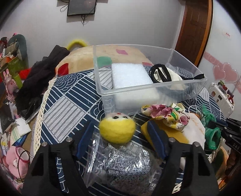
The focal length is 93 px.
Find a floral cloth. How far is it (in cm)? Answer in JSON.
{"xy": [165, 114], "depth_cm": 10.0}
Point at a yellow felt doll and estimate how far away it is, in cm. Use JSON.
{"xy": [117, 129], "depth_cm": 9.8}
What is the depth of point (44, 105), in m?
0.15
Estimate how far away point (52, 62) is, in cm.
49.4
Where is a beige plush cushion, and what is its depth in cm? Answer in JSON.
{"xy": [84, 57], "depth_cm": 45.5}
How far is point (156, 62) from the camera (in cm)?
26.5
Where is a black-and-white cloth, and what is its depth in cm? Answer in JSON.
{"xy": [164, 75], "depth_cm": 21.0}
